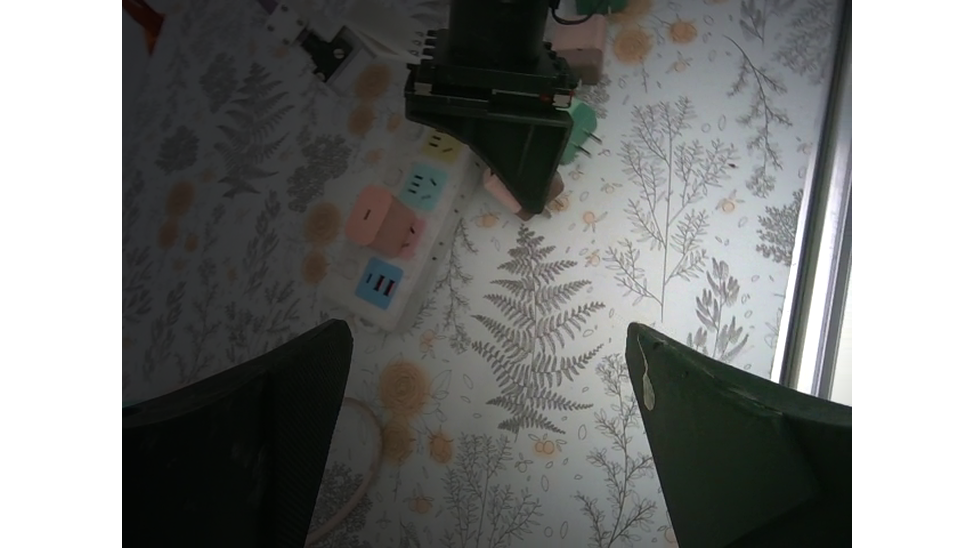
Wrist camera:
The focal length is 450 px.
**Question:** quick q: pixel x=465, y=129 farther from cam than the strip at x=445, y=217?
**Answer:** nope

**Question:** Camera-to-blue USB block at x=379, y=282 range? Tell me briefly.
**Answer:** 14.1 inches.

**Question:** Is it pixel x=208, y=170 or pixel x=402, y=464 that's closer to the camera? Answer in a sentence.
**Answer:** Pixel x=402, y=464 sits closer.

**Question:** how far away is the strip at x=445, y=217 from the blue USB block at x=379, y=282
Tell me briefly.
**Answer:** Roughly 2.9 inches in a straight line.

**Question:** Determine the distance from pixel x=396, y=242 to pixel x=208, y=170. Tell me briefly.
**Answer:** Approximately 11.1 inches.

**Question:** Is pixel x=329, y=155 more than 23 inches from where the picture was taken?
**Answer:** nope

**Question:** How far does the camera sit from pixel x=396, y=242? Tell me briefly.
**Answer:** About 13.5 inches from the camera.

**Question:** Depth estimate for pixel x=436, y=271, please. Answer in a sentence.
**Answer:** The camera is 14.6 inches from pixel x=436, y=271.

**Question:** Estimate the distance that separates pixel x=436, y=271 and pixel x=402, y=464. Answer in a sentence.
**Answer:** The distance is about 6.1 inches.

